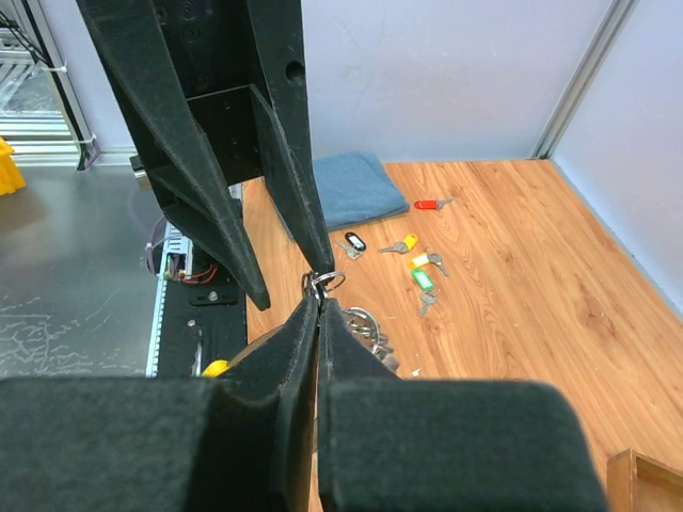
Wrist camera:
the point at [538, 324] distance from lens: 65.2 centimetres
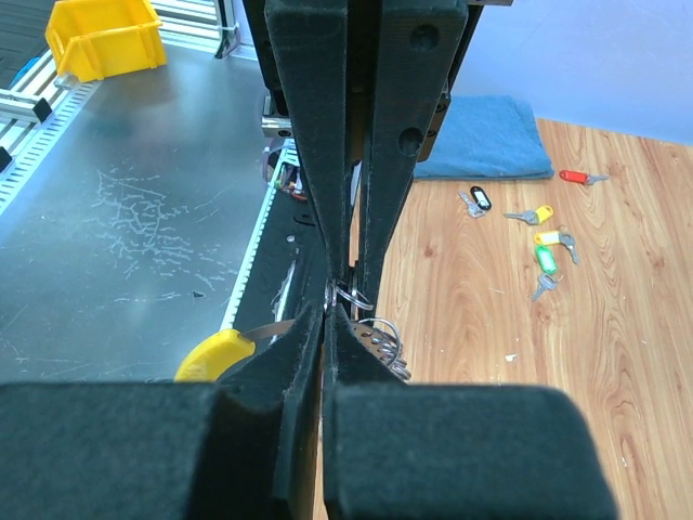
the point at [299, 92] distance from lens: 12.5 centimetres
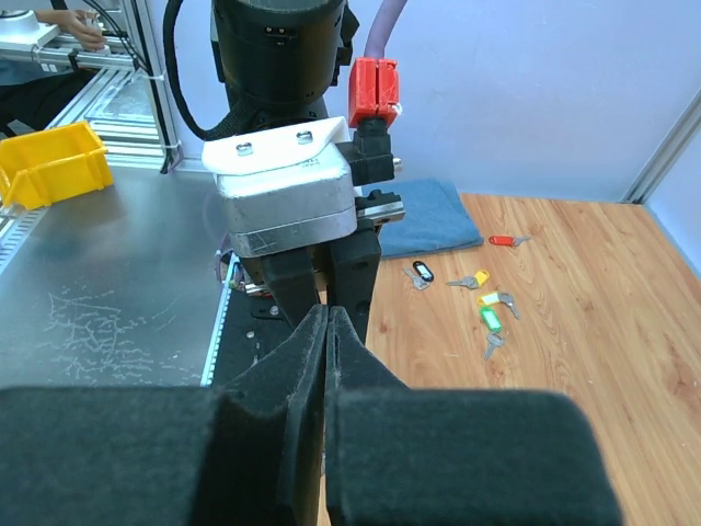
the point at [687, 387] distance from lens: 61.3 centimetres
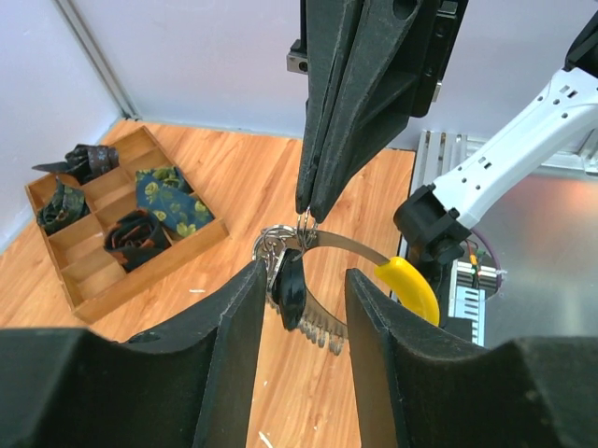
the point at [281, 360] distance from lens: 50.4 centimetres
